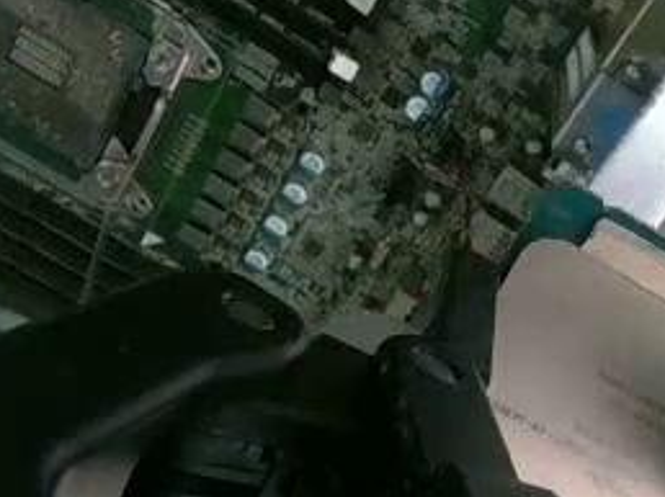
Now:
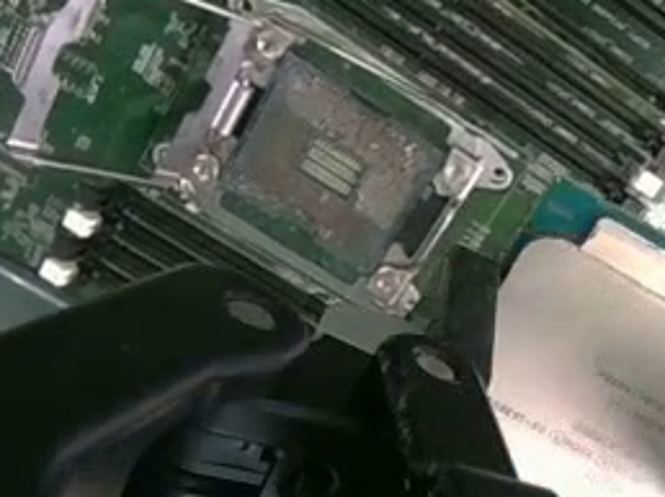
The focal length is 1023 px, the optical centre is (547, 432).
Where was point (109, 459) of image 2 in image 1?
on the gripper
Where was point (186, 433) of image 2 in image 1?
on the gripper
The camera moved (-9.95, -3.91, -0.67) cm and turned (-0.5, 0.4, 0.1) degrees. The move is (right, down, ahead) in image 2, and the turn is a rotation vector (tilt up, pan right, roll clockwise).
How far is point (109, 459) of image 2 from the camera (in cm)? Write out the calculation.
In image 1: it moves with the camera, so can't triangulate
Depth ≈ 8.4 cm
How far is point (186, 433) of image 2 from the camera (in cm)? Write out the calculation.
In image 1: it moves with the camera, so can't triangulate
Depth ≈ 9.9 cm
